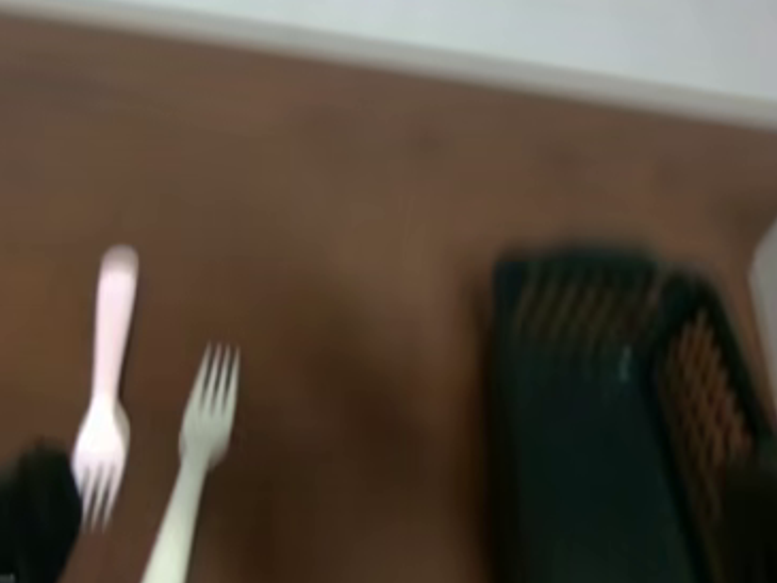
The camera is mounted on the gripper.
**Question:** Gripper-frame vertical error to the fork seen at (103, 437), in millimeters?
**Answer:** 177 mm down

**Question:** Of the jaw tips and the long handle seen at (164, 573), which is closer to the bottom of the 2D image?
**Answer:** the long handle seen at (164, 573)

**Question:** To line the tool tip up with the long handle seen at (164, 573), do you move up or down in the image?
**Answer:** down

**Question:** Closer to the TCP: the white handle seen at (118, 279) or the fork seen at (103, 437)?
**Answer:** the fork

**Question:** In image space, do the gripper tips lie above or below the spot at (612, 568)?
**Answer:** above

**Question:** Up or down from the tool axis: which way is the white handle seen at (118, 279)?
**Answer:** down

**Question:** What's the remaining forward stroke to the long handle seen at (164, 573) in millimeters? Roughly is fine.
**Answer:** about 147 mm

